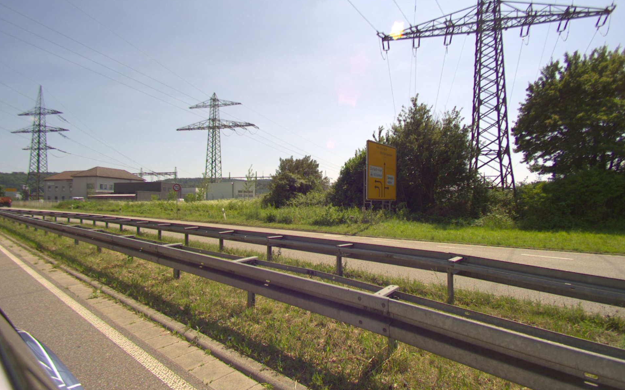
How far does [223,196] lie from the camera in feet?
158

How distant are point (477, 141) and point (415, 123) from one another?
6910 mm

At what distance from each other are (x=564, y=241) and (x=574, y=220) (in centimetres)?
450

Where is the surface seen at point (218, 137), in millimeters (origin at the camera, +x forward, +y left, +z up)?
(69628, 20061, 11824)

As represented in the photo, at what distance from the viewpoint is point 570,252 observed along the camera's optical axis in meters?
12.7

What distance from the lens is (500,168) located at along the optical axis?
99.1 feet

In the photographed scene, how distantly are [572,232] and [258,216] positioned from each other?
62.9 feet

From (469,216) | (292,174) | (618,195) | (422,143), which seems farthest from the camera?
(292,174)

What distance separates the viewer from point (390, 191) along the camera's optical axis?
824 inches

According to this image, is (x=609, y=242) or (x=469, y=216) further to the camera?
(x=469, y=216)

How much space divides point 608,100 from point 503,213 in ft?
28.4

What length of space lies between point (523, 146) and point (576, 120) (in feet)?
16.9

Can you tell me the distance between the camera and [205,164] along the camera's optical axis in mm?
67908

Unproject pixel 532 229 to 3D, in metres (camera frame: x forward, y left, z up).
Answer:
(18.50, -12.28, -1.86)

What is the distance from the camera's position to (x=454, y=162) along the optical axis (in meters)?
22.4

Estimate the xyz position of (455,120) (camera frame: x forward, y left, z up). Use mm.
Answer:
(25007, -10795, 5517)

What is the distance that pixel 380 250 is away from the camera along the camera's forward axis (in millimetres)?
11319

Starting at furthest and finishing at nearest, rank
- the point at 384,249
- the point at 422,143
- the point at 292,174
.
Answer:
the point at 292,174, the point at 422,143, the point at 384,249

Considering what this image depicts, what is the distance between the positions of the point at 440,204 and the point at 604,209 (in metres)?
9.92

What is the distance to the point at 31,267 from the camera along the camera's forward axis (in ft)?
23.0

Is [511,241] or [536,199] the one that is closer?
[511,241]

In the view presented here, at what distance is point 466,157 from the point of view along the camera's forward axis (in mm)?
22218
